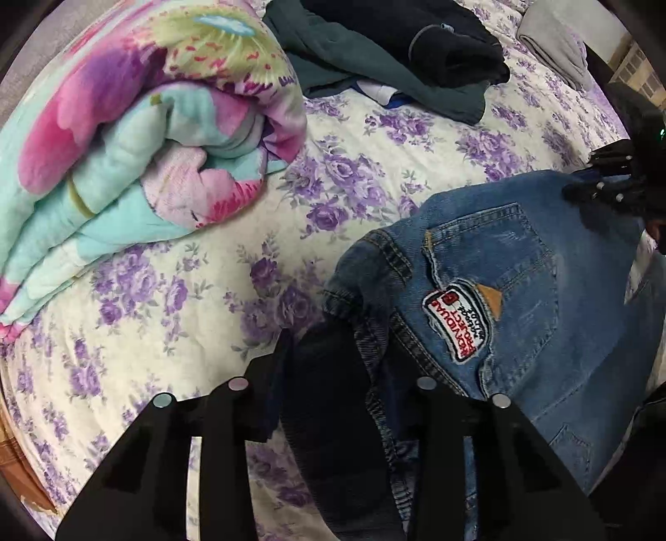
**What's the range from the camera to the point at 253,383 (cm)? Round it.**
The camera is 8 cm from the point at 253,383.

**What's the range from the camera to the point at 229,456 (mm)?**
Approximately 48 mm.

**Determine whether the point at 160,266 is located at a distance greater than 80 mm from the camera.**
yes

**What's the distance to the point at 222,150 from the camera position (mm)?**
It's 113 mm away.

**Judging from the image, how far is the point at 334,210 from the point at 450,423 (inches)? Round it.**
Roughly 5 in in a straight line.

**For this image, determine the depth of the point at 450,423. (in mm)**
Roughly 58 mm from the viewpoint.

